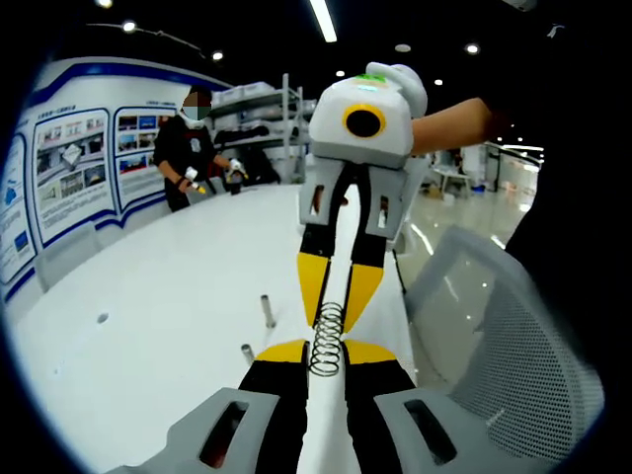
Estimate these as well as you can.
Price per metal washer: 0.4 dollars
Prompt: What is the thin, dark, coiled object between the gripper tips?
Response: A coil spring.

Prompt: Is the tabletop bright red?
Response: No, the tabletop is white.

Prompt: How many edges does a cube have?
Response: A cube has 12 edges.

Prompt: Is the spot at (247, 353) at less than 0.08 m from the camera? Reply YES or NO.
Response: NO.

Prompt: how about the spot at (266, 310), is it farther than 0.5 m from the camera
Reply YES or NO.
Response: NO.

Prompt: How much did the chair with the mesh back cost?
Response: I can't tell from the photo.

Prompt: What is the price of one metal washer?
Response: One metal washer costs 0.4 dollars.

